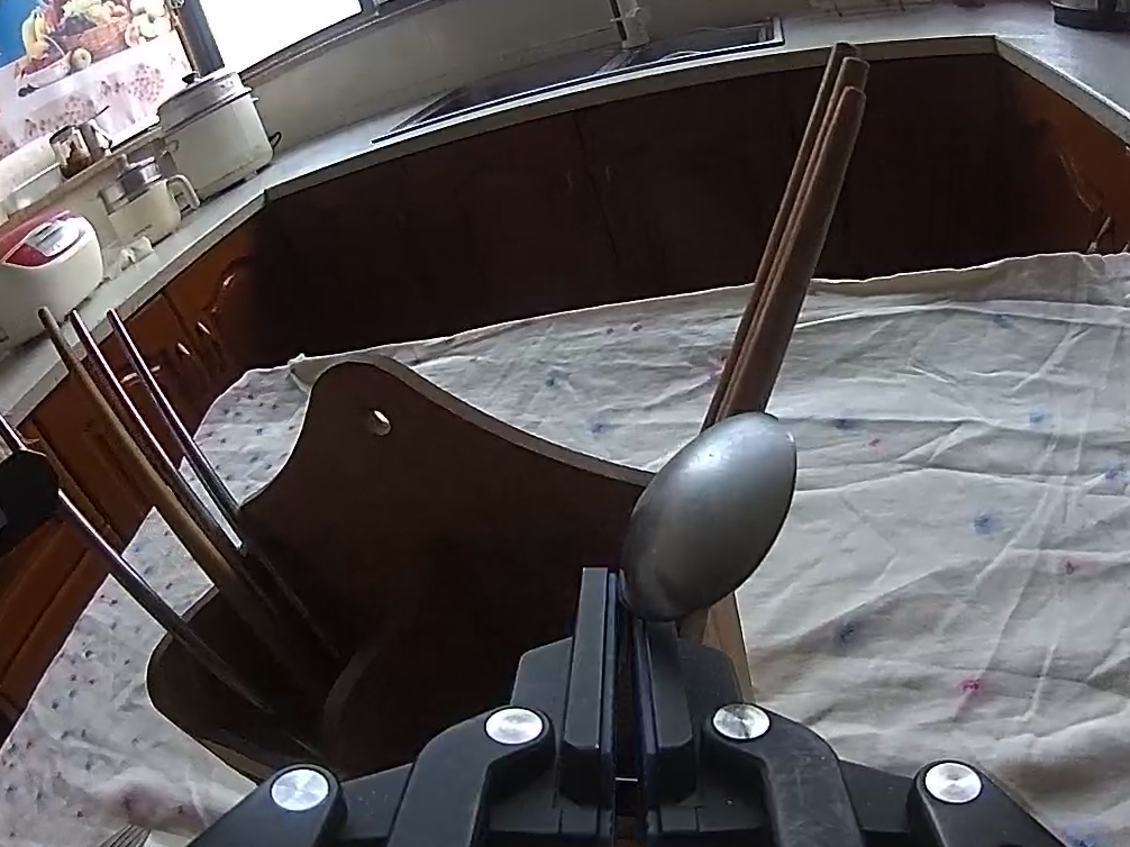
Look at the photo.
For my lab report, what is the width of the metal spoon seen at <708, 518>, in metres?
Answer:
That'd be about 0.021 meters.
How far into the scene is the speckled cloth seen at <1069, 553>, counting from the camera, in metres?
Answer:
Roughly 0.246 meters from the viewpoint.
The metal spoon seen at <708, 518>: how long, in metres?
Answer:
0.036 meters end to end.
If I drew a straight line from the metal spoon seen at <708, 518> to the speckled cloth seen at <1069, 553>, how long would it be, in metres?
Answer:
0.238 meters
